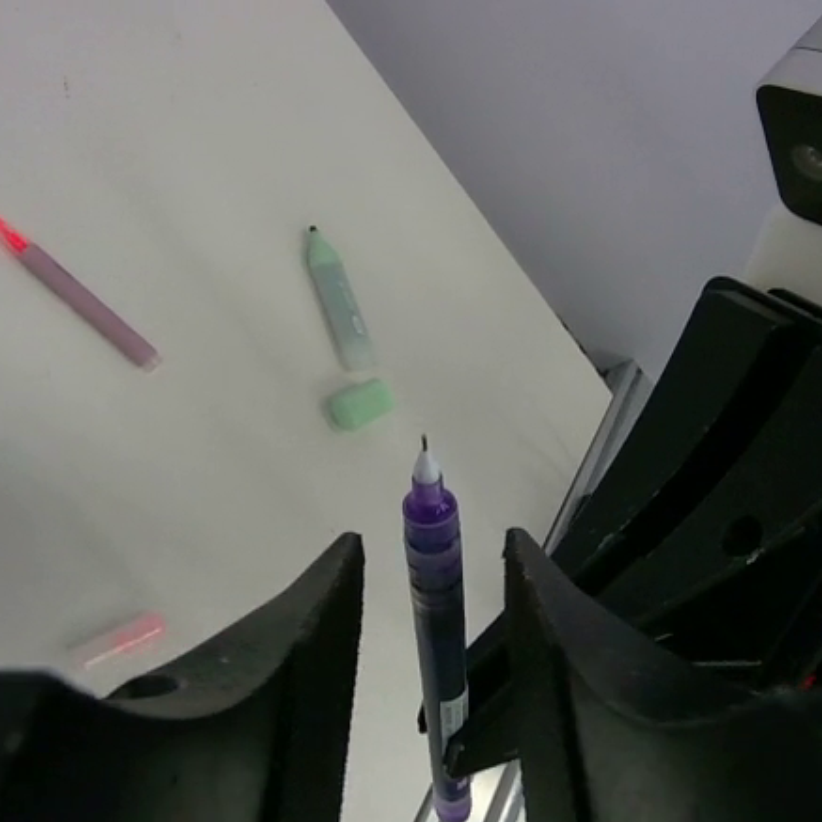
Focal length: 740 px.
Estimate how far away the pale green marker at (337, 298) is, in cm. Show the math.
Real size ≈ 10.4 cm
Edge pixels: (312, 226), (362, 370)
Size in pixels = √((362 − 312)² + (370 − 226)²) = 152 px
Distance from the camera = focal length × real size ÷ size in pixels = 740 × 10.4 ÷ 152 = 50.6 cm
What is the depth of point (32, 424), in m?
0.33
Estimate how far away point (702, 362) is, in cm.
17.2
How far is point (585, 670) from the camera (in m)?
0.08
